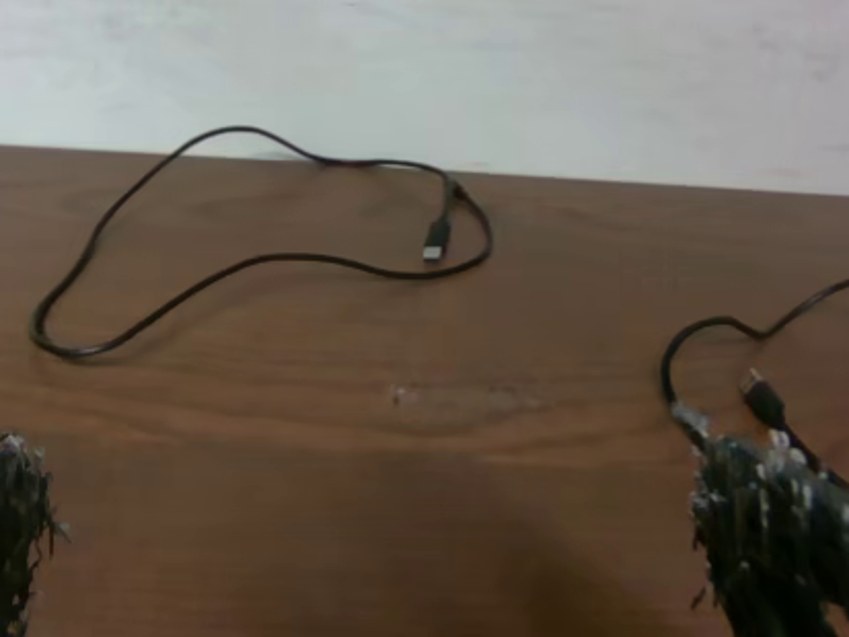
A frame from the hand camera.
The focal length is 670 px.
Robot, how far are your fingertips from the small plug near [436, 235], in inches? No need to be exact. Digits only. 16
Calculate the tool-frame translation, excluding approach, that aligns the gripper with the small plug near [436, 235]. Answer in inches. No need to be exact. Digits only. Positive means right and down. 2, 5
